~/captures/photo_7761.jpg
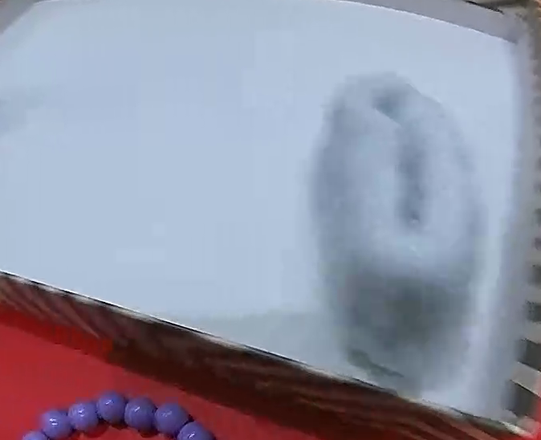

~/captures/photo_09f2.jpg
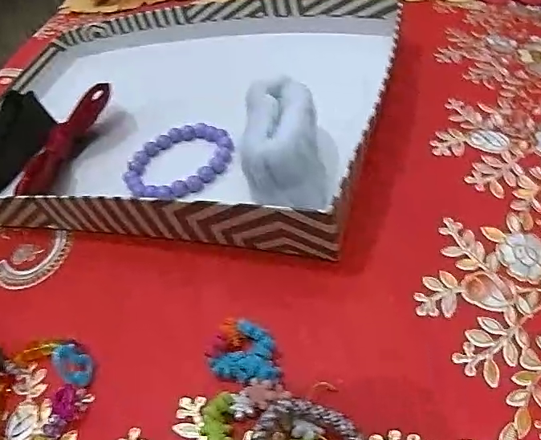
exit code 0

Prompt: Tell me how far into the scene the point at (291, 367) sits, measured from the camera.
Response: 0.206 m.

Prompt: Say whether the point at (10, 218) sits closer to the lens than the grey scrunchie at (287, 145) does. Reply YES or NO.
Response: NO.

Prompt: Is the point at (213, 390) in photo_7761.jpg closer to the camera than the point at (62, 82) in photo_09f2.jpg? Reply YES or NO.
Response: YES.

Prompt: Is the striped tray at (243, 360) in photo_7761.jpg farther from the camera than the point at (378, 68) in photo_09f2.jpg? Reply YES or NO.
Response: NO.

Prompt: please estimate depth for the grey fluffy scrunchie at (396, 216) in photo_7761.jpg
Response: 0.108 m.

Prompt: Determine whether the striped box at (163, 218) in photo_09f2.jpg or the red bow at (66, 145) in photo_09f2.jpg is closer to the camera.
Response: The striped box.

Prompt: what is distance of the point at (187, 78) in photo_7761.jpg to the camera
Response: 0.222 m.

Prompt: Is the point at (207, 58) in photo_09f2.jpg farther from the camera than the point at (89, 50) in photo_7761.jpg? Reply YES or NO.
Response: YES.

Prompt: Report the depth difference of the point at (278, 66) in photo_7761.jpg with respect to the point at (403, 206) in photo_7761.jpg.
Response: 0.110 m.

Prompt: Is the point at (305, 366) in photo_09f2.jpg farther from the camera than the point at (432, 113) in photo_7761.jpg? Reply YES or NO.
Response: YES.

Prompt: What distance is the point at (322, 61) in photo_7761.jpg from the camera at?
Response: 0.223 m.

